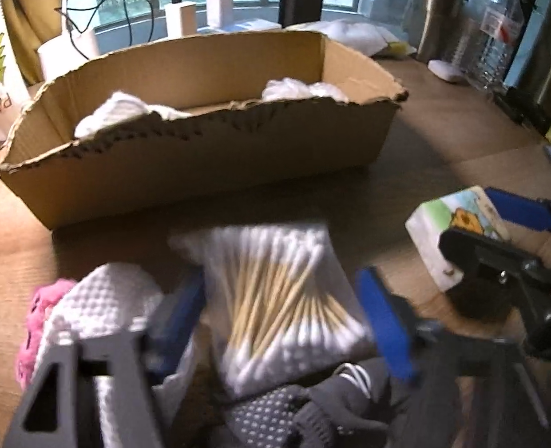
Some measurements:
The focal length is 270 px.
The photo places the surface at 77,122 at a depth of 0.19 meters.
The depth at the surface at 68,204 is 0.13 meters.
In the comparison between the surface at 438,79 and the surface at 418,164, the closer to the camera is the surface at 418,164.
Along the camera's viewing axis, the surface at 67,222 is 0.15 meters out.
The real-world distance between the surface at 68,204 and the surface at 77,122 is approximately 0.12 meters.
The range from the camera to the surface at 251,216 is 0.17 meters.
